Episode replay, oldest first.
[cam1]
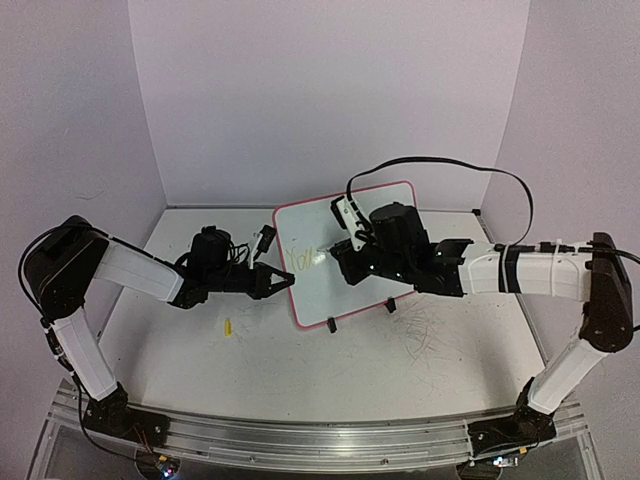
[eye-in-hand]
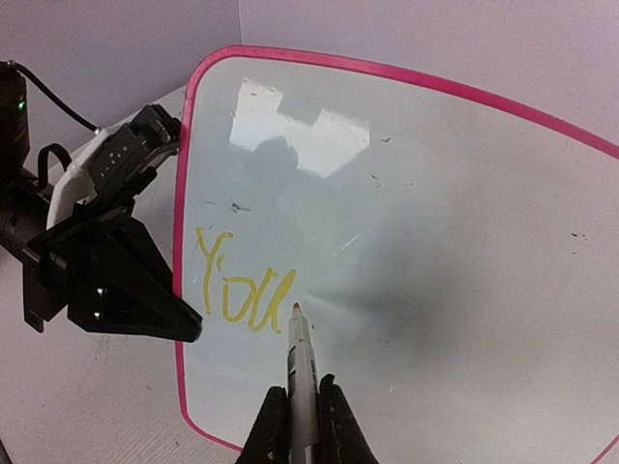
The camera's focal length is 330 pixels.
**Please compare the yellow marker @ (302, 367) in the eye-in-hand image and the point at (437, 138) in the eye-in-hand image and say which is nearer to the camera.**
The yellow marker @ (302, 367) in the eye-in-hand image.

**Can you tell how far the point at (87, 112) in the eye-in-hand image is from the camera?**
~512mm.

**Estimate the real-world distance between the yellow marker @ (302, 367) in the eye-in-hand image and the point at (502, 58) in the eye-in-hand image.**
~464mm.

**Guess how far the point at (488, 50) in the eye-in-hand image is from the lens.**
~363mm.

